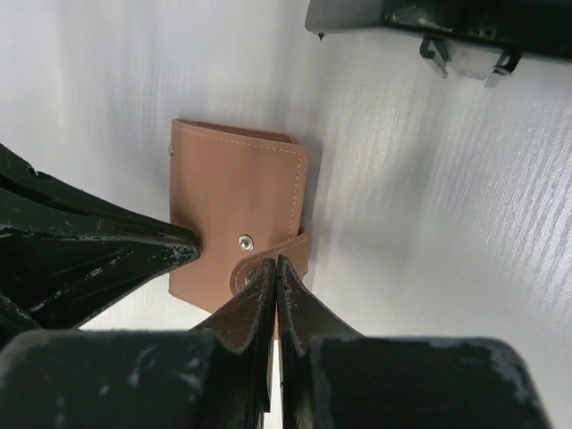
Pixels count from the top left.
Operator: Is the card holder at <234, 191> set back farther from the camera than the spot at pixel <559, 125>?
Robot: Yes.
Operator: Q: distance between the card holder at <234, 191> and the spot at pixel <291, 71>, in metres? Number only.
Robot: 0.062
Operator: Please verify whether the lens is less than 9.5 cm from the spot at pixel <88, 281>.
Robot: No.
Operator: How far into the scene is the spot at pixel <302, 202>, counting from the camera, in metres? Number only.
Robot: 0.173
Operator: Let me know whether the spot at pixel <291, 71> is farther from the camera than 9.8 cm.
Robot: Yes.
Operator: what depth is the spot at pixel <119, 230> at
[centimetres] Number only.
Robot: 15.9
